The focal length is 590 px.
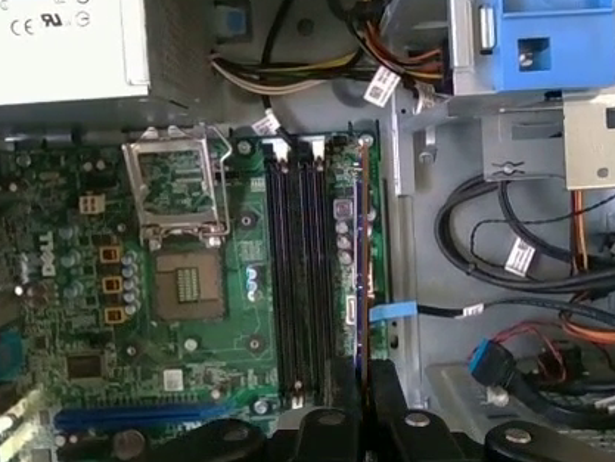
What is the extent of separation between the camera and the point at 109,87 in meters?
0.202

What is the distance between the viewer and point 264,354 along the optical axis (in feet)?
1.175

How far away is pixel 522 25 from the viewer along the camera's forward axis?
0.184m

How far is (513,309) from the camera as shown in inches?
14.22

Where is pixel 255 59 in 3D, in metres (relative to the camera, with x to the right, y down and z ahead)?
(-0.031, -0.103, 0.346)

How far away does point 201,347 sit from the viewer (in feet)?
1.175

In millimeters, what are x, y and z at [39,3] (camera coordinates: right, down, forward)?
(-93, -79, 199)

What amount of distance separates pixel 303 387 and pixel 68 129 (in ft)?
0.675

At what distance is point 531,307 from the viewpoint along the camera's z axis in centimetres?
35.8

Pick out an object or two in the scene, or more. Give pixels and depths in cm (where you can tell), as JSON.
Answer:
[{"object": "ram", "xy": [363, 264]}, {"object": "processor socket", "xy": [180, 226], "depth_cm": 34.5}]

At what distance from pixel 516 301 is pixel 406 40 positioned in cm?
15.9

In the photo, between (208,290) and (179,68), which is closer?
(179,68)

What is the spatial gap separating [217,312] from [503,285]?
0.171m

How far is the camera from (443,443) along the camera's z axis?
107 mm

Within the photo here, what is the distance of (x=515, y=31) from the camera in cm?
18.5

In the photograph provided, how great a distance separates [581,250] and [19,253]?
32.2 cm

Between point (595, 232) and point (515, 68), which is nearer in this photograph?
point (515, 68)

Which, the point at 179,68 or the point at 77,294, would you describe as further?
the point at 77,294
